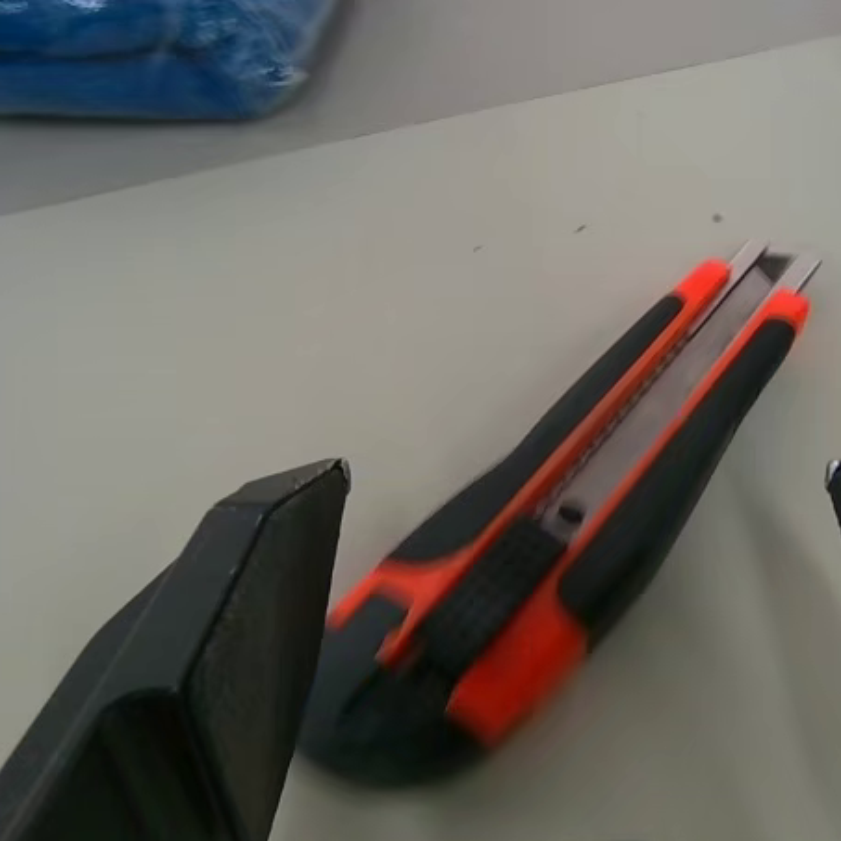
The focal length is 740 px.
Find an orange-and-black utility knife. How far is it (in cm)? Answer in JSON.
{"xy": [498, 595], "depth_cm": 11.8}
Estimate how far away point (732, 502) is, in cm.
14.4
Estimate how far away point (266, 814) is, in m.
0.07
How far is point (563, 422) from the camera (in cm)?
14.3
